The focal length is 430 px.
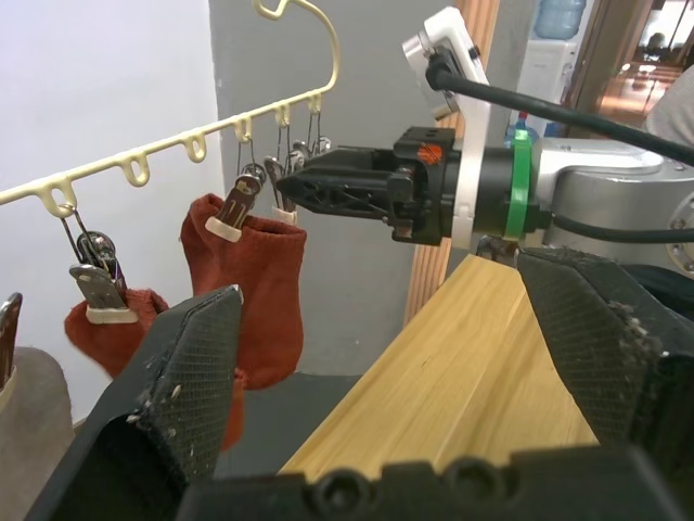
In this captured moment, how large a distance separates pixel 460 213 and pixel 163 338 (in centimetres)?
17.3

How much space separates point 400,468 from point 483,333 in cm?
45.5

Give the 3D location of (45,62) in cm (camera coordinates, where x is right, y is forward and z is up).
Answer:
(-41.3, 56.5, 26.3)

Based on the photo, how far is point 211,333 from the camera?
0.284ft

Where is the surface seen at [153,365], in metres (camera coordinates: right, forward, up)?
(-0.032, 0.069, -0.018)

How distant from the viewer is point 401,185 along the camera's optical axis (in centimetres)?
21.0

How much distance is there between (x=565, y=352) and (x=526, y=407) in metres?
0.355

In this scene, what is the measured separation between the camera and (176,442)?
66mm

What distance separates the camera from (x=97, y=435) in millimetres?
59

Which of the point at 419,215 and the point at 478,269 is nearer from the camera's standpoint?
the point at 419,215

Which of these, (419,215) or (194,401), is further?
(419,215)

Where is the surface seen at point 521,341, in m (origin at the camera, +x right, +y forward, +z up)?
(0.192, 0.480, -0.094)

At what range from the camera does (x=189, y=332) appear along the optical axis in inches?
3.05

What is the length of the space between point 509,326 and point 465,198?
1.085ft

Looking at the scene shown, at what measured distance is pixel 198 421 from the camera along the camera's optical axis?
7.5 cm

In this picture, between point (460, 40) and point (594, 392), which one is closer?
point (594, 392)

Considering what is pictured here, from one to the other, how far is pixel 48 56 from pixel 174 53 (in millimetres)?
207

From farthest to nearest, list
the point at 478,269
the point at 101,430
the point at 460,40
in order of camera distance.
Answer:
the point at 478,269
the point at 460,40
the point at 101,430

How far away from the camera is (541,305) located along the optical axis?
0.098m

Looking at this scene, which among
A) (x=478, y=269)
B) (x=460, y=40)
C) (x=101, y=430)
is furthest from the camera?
(x=478, y=269)

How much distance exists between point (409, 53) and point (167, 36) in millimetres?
660

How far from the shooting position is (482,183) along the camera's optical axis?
21.4 cm

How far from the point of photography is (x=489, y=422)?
0.379 metres
